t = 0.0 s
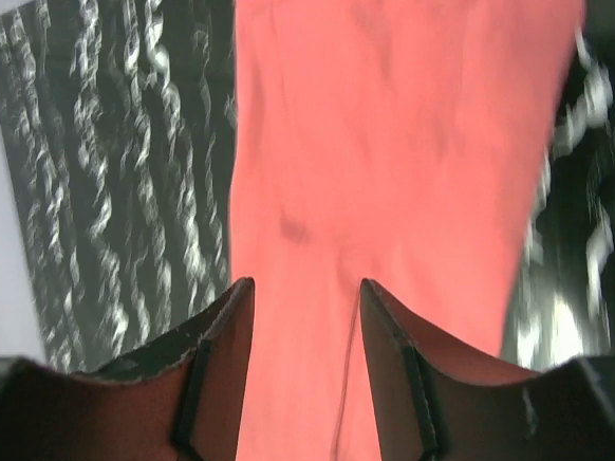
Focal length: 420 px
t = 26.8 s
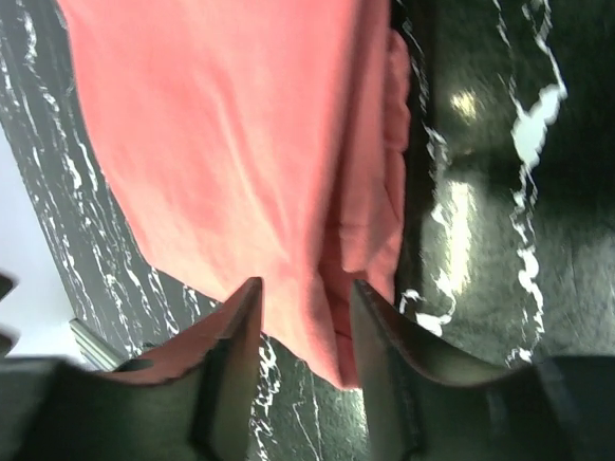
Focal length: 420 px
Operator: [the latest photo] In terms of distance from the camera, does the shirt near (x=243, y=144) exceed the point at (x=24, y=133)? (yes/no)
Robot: No.
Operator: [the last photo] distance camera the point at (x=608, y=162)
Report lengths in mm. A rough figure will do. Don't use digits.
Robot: One hundred thirty-five millimetres.
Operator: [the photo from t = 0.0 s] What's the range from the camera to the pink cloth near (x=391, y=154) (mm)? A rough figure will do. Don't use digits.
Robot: Two hundred ninety-three millimetres.
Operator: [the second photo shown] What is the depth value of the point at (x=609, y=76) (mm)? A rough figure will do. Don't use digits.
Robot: One hundred twenty-seven millimetres.
